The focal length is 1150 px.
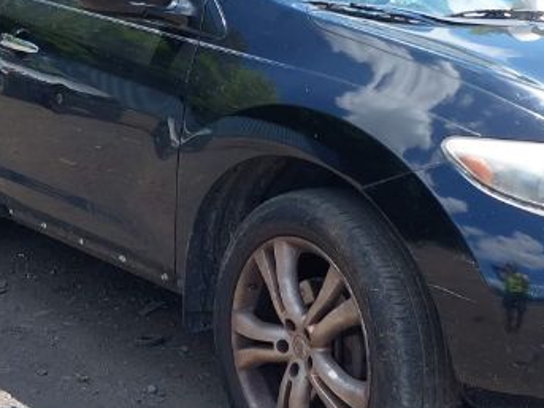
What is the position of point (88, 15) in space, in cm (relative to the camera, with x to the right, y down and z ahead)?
(-64, -66, 401)

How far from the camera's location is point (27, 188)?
4.32 m

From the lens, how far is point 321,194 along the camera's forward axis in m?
3.13

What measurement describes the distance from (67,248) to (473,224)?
3.21 metres

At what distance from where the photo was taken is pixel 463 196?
2760 mm

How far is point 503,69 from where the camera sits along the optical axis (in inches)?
117

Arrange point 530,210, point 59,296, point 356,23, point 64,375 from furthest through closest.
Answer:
point 59,296
point 64,375
point 356,23
point 530,210

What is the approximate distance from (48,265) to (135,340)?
1.04 meters

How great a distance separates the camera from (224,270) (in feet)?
11.1

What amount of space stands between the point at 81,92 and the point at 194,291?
83 cm

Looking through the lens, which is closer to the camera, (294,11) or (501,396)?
(501,396)

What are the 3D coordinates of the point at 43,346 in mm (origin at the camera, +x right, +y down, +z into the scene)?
(-853, 532, 4393)

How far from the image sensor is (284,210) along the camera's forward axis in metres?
3.16

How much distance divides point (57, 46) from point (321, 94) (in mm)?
1350

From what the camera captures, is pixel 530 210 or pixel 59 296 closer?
pixel 530 210

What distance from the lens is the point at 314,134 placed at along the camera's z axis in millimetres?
3110

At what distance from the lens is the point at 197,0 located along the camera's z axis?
3583 mm

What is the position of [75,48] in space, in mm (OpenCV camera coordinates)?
(-682, -541, 4004)

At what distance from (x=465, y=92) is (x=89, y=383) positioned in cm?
185

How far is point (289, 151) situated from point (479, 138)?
600mm

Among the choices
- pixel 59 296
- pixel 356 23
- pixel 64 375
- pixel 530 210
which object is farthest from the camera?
pixel 59 296

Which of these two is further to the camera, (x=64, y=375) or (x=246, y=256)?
(x=64, y=375)

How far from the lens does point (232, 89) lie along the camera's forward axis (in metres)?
3.37
